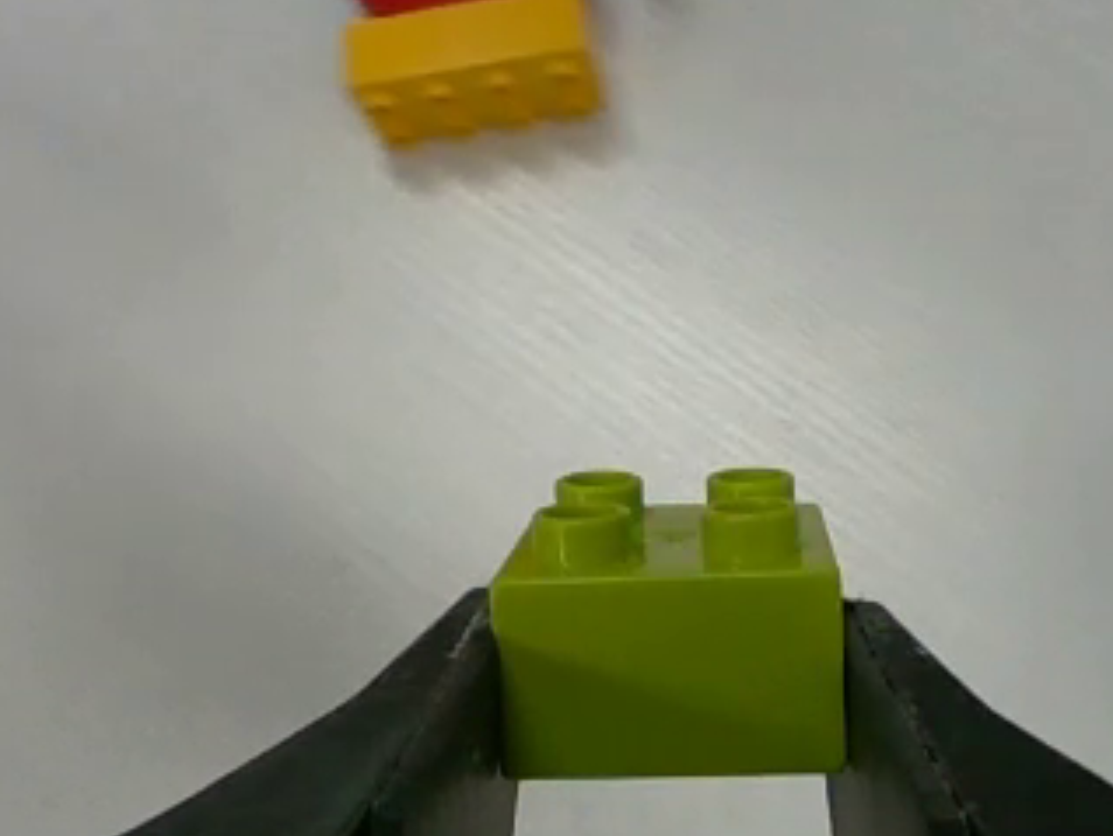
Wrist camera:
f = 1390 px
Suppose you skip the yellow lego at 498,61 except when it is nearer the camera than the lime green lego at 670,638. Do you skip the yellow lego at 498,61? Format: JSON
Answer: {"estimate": "yes"}
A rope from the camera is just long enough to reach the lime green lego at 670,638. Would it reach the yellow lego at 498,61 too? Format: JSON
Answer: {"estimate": "no"}
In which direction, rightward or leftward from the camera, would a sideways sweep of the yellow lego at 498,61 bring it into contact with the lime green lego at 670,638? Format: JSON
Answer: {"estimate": "rightward"}
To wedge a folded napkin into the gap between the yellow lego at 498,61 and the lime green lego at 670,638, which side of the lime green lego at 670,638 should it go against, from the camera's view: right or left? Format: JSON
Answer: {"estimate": "left"}
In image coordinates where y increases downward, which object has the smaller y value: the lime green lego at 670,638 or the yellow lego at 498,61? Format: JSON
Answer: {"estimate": "the yellow lego"}
